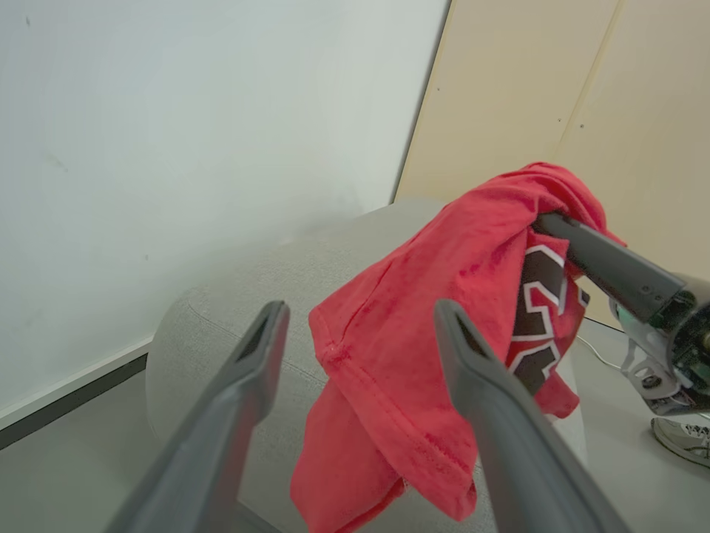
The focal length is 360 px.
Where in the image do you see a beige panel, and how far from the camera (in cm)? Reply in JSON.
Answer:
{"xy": [544, 89], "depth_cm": 138.9}

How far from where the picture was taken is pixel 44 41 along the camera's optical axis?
40.9 cm

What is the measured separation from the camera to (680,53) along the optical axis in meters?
1.07

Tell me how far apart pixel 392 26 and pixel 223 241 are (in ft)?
2.89

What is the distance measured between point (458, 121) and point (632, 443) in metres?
1.30

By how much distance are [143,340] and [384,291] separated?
70.6 centimetres

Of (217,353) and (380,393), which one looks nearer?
(380,393)

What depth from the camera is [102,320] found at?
0.61 m

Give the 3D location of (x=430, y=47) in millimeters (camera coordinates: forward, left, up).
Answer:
(1528, -315, 917)

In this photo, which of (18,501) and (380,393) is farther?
(18,501)

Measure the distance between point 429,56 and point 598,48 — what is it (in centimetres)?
65.0

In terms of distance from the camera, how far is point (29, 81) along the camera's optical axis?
0.41 meters

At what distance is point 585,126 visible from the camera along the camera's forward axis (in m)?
1.30

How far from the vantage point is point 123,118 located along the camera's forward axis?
0.53 m

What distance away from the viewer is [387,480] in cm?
15.1

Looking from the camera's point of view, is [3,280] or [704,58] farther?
[704,58]

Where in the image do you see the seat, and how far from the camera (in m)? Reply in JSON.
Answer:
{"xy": [211, 341], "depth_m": 0.423}

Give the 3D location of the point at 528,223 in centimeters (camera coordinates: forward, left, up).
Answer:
(17.3, -8.3, 2.1)

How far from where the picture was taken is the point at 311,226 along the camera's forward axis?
117.1 centimetres
